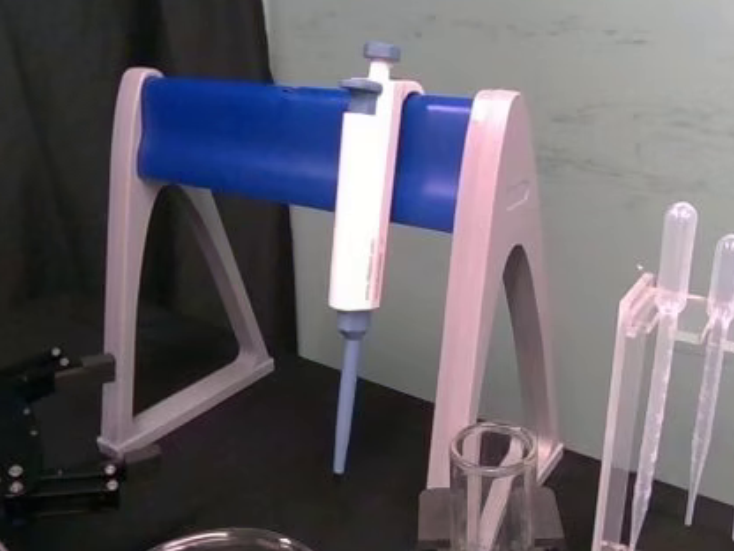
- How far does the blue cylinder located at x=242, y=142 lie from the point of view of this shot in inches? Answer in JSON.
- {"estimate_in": 17.5}
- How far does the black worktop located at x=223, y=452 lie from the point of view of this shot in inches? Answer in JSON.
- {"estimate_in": 21.6}
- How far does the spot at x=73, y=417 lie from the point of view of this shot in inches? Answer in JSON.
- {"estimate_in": 24.0}
